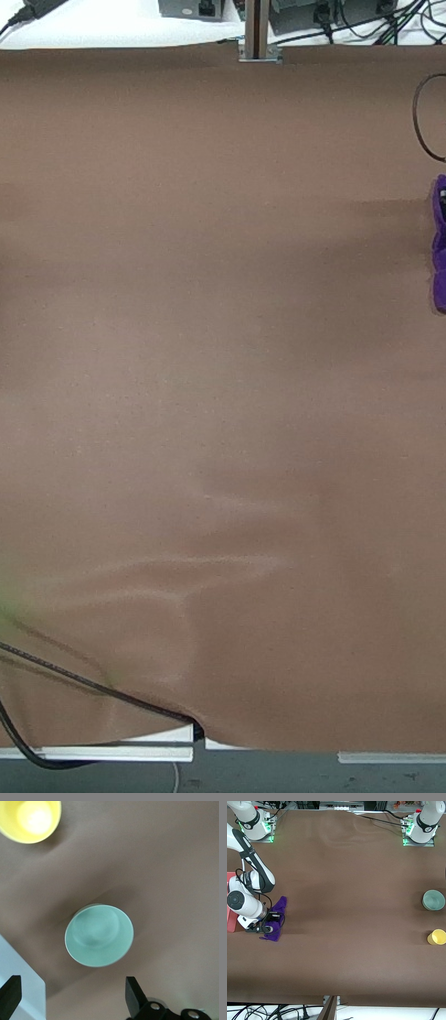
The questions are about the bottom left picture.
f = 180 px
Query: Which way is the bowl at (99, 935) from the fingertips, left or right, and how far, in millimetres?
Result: right by 37 millimetres
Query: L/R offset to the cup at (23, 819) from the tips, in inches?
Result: left by 3.1 inches
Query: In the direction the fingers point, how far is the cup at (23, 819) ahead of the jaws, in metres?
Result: 0.103 metres
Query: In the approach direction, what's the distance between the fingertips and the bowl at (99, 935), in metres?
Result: 0.172 metres
